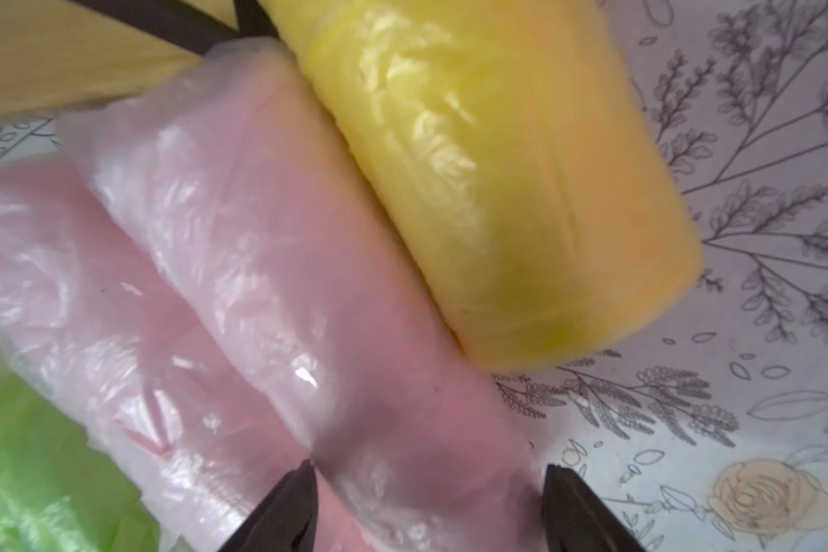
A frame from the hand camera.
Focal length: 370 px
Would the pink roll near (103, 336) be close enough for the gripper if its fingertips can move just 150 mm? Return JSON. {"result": true}
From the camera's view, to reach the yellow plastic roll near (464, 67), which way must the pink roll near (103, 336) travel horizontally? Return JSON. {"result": "right"}
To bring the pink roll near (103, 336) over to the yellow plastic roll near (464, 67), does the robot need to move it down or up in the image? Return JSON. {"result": "up"}
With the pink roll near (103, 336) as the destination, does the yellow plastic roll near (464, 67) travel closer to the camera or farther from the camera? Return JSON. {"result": "farther"}
